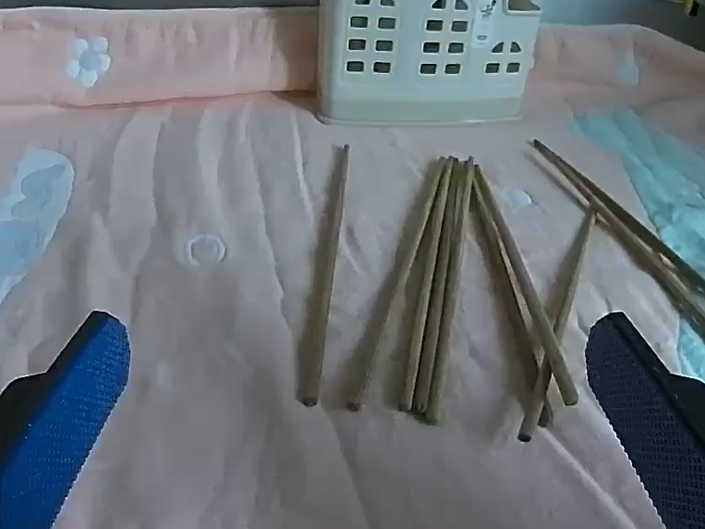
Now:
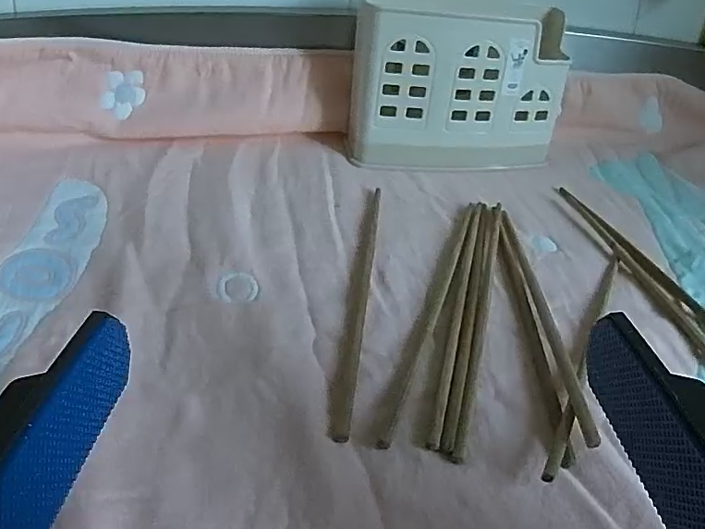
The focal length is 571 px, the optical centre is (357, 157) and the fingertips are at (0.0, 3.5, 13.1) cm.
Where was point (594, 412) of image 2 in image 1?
[572, 370]
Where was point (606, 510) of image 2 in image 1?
[588, 472]
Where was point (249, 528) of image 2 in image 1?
[219, 498]
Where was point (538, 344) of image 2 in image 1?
[513, 300]
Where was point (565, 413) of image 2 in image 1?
[542, 370]
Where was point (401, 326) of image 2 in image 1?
[372, 284]
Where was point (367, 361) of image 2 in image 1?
[336, 320]
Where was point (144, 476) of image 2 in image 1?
[114, 447]
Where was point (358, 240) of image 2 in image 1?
[327, 198]
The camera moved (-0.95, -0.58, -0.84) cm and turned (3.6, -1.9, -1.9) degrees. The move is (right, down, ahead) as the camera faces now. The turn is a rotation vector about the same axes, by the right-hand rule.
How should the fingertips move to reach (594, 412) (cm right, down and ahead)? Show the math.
Same point in image 1: (572, 370)
Lens distortion: too large to triangulate
Estimated depth ≈ 27.0 cm
Right of the camera ≈ 13.0 cm
Down from the camera ≈ 13.9 cm
Offset = (right, down, depth) - fingertips = (13.0, 13.9, 27.0) - (0.0, 3.5, 13.1) = (13.0, 10.4, 13.9) cm
Between the fingers? no
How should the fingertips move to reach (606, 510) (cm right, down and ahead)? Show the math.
Same point in image 1: (588, 472)
Lens distortion: too large to triangulate
Estimated depth ≈ 21.4 cm
Right of the camera ≈ 11.9 cm
Down from the camera ≈ 16.7 cm
Offset = (right, down, depth) - fingertips = (11.9, 16.7, 21.4) - (0.0, 3.5, 13.1) = (11.9, 13.2, 8.3) cm
Between the fingers? no
